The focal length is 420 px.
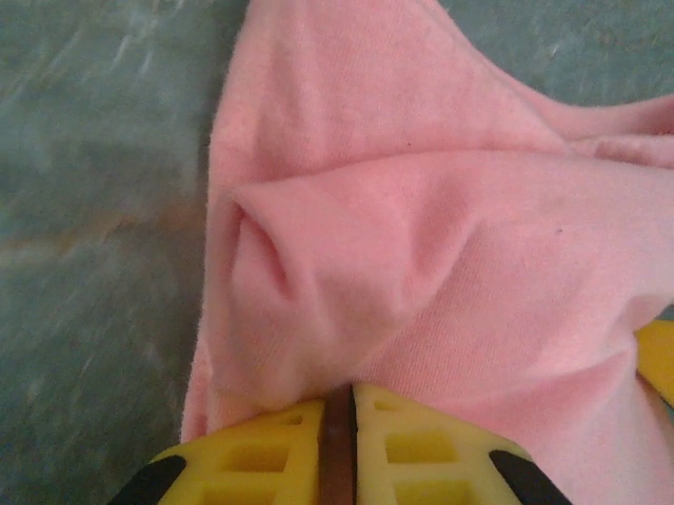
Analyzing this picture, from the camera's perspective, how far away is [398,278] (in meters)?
0.09

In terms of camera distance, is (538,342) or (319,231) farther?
(538,342)

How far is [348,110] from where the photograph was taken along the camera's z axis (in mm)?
88

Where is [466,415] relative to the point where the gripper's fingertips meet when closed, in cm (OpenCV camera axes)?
(3.2, 0.5, 0.8)

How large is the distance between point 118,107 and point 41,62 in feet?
0.04

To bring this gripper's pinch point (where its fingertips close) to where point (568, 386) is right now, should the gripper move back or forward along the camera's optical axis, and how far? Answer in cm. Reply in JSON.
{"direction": "forward", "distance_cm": 2.1}

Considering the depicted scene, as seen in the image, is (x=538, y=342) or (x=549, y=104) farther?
(x=549, y=104)

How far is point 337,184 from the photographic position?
8.3 cm

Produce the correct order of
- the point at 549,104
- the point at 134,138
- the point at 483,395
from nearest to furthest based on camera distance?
the point at 134,138 → the point at 483,395 → the point at 549,104

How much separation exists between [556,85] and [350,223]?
9.6 cm

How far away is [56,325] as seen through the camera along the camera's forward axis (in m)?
0.07

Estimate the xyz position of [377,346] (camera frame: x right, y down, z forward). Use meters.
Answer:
(0.010, 0.020, 0.088)

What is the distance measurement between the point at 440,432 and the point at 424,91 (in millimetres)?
73

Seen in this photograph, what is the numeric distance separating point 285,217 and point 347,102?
0.03m

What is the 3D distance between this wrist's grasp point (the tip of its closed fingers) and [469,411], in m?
0.03

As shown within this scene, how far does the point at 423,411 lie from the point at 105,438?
0.06m

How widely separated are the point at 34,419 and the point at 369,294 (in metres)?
0.07

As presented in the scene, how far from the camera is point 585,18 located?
0.13 meters

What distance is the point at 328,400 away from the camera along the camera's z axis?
85mm

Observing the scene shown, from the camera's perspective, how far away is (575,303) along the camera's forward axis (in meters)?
0.11

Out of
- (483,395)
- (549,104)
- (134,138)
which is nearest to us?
(134,138)

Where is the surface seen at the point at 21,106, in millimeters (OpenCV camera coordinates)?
(-51, -24, 68)

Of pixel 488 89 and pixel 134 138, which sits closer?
pixel 134 138

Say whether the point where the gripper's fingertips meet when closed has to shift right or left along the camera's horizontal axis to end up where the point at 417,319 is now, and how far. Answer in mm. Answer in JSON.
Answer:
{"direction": "right", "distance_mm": 18}

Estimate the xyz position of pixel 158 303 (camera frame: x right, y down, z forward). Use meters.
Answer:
(-0.034, 0.010, 0.081)

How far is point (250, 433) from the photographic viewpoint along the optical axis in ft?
0.23

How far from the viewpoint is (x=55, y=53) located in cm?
6.9
